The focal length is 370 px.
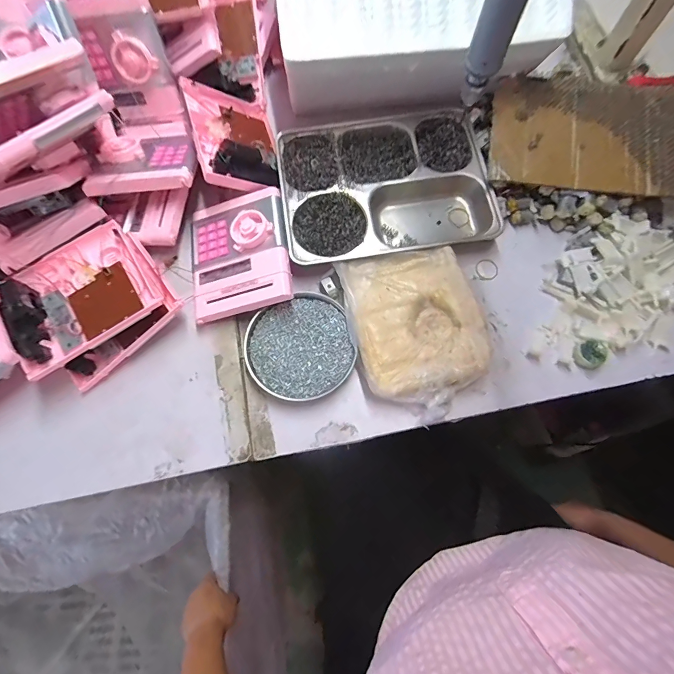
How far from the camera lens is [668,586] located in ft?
0.79

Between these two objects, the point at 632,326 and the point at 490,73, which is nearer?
the point at 490,73

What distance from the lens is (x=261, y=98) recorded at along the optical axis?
0.57m

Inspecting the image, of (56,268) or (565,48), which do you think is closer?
(56,268)

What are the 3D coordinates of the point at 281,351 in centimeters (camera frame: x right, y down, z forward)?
(-6.9, 1.7, 45.5)

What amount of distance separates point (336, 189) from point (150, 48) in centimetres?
30.5

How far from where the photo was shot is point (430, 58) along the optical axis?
45.8cm

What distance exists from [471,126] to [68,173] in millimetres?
538

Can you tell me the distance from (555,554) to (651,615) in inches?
3.25

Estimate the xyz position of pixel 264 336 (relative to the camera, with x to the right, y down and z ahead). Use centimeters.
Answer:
(-9.1, 0.0, 46.5)

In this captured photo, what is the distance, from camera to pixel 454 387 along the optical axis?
43.6 cm

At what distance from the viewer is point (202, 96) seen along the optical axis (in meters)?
0.51

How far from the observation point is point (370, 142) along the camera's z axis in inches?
21.50

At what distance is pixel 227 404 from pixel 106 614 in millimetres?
976

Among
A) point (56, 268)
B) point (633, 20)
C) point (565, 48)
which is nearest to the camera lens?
point (56, 268)

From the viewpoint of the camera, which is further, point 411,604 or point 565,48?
point 565,48

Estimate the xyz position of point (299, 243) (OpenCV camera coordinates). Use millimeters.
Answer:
(-49, -122, 486)

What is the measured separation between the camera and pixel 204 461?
0.43 metres

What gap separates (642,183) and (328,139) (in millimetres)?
411

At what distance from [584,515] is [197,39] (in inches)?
35.34

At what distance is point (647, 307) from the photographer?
1.540 ft

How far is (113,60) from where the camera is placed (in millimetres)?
489

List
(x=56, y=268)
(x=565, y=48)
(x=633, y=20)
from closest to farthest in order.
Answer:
(x=56, y=268) → (x=633, y=20) → (x=565, y=48)
